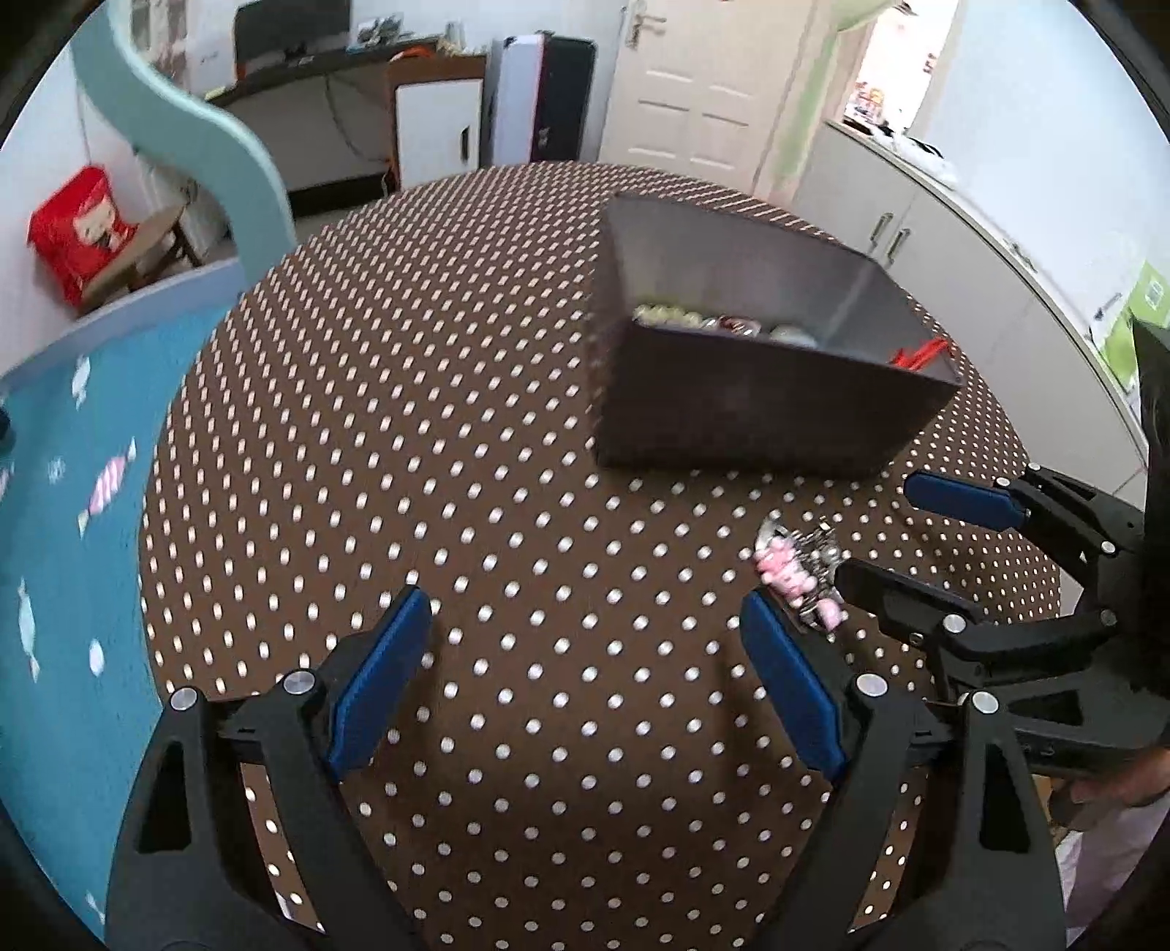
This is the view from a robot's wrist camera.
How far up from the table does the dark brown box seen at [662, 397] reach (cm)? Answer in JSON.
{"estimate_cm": 6.8}
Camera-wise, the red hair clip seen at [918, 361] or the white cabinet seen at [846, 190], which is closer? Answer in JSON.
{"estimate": "red hair clip"}
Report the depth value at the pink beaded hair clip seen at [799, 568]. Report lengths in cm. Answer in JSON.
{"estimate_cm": 14.8}
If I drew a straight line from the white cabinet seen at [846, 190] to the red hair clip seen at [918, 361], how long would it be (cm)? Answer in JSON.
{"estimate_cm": 115.0}
